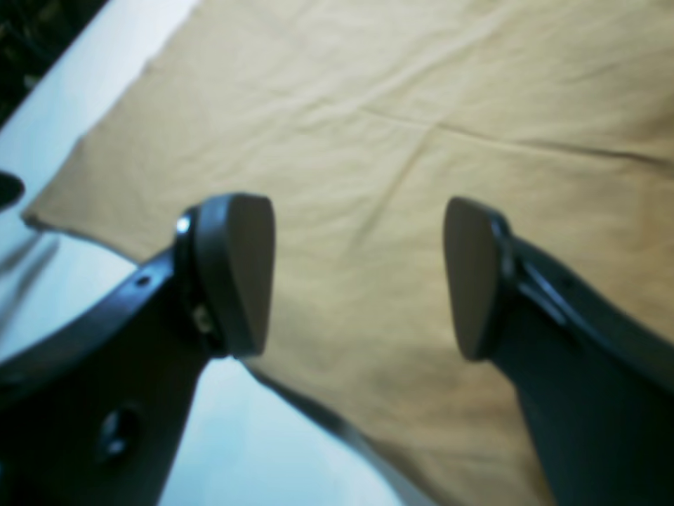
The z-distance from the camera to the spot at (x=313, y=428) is 20 centimetres.
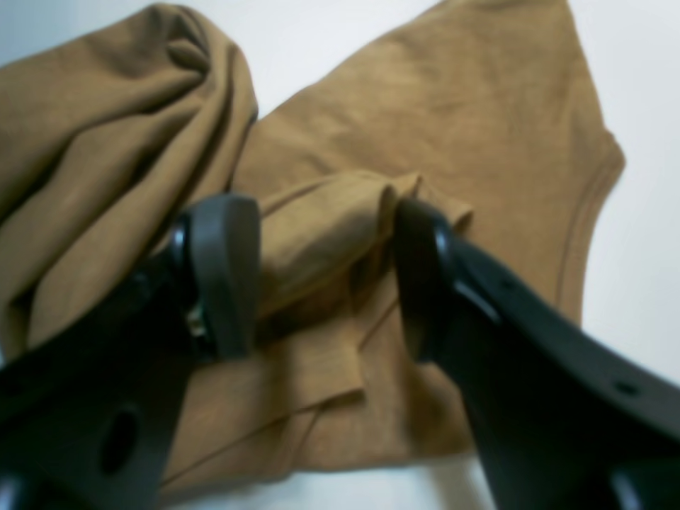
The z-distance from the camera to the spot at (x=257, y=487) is 17 centimetres.
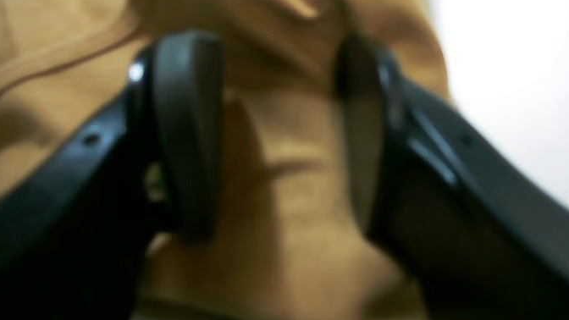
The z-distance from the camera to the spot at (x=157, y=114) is 9 centimetres.
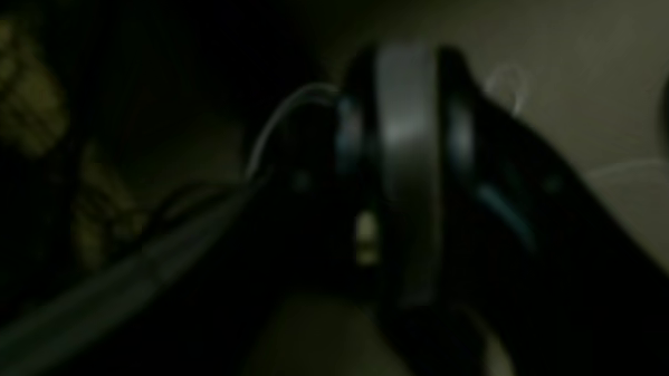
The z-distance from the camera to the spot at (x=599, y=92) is 47 centimetres.
